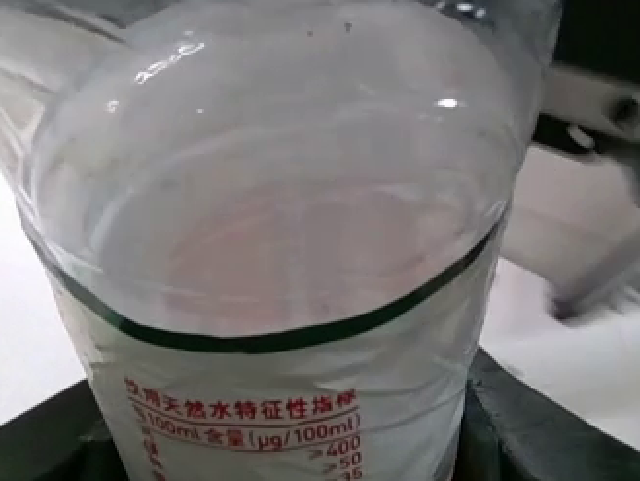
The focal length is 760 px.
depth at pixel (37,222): 7.3cm
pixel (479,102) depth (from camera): 6.9cm
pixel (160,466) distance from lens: 8.4cm
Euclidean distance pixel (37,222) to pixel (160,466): 3.0cm
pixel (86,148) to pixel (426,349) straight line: 3.9cm
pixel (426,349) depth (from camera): 7.9cm
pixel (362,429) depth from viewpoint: 8.0cm
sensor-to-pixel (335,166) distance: 6.6cm
